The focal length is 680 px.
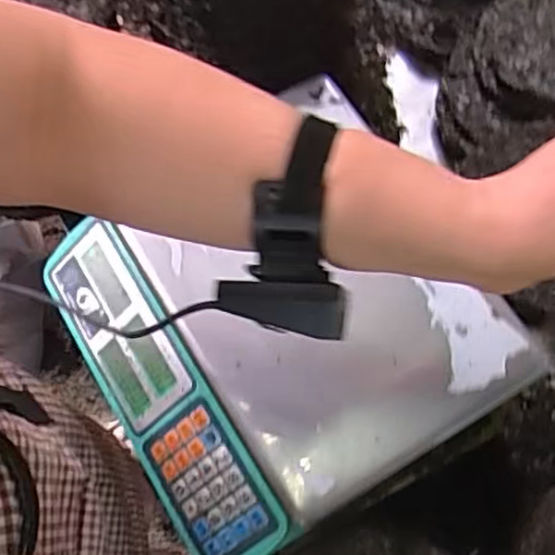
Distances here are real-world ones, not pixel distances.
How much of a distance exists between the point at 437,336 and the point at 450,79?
15.80 inches

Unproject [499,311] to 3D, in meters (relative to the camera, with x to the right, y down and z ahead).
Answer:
(0.174, 0.028, 0.534)

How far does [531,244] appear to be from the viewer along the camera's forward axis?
0.327 metres

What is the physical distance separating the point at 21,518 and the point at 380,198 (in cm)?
27.0

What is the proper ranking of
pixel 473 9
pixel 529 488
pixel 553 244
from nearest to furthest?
pixel 553 244 < pixel 529 488 < pixel 473 9

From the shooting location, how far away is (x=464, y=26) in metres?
0.838

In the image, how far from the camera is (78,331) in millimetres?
612

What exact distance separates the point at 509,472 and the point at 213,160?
1.597 feet

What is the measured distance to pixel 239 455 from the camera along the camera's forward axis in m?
0.516

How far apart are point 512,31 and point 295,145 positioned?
0.570 m

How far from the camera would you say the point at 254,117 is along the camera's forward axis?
33.0 cm

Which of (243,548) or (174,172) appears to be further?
(243,548)

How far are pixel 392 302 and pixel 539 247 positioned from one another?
212 millimetres

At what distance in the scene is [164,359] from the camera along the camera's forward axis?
55.9 cm

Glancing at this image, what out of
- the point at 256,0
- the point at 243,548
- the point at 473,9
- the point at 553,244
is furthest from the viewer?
the point at 473,9

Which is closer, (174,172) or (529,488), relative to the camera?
(174,172)

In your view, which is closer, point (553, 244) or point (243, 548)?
point (553, 244)

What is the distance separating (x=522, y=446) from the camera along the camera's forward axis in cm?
66.4

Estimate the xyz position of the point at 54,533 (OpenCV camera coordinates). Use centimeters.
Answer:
(-15.5, 17.9, 46.8)

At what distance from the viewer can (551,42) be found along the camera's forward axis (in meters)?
0.778

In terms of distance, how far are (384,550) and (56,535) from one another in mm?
253

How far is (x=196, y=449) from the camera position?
53.9 cm

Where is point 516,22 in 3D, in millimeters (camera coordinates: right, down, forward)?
(273, -289, 798)
